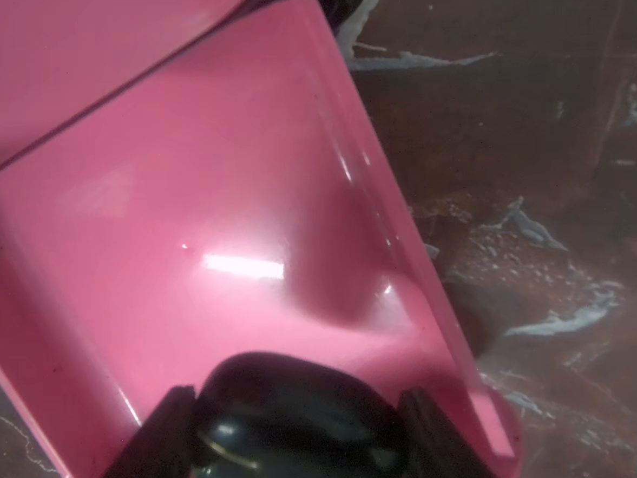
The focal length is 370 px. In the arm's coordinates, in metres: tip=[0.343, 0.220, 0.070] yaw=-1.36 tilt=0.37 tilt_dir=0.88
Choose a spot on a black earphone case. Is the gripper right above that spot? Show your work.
Black earphone case: pixel (295, 445)
Going straight down, the gripper lands at: (295, 404)
Offset right in the image ≈ 0.003 m
Offset up in the image ≈ 0.001 m
Image right, in the arm's axes = (cos(yaw), sin(yaw)) = (cos(-1.36), sin(-1.36)) = (0.209, -0.978)
Image up, in the arm's axes = (-sin(yaw), cos(yaw)) = (0.978, 0.209)
Move = offset right × image right + offset up × image up = 0.003 × (0.209, -0.978) + 0.001 × (0.978, 0.209) = (0.002, -0.003) m
Target = tip + move = (0.343, 0.220) + (0.002, -0.003) = (0.345, 0.217) m
Length of the move = √(0.002² + (-0.003)²) = 0.004 m
Lined up (within 0.02 m)? 0.004 < 0.02, so yes
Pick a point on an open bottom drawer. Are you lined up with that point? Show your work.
Open bottom drawer: pixel (177, 226)
Going straight down, the gripper lands at: (295, 404)
Offset right in the image ≈ -0.061 m
Offset up in the image ≈ 0.029 m
Image right, in the arm's axes = (cos(yaw), sin(yaw)) = (cos(-1.36), sin(-1.36)) = (0.209, -0.978)
Image up, in the arm's axes = (-sin(yaw), cos(yaw)) = (0.978, 0.209)
Move = offset right × image right + offset up × image up = -0.061 × (0.209, -0.978) + 0.029 × (0.978, 0.209) = (0.016, 0.066) m
Target = tip + move = (0.343, 0.220) + (0.016, 0.066) = (0.359, 0.286) m
Length of the move = √(0.016² + 0.066²) = 0.068 m
Lined up (within 0.02 m)? 0.068 ≥ 0.02, so no
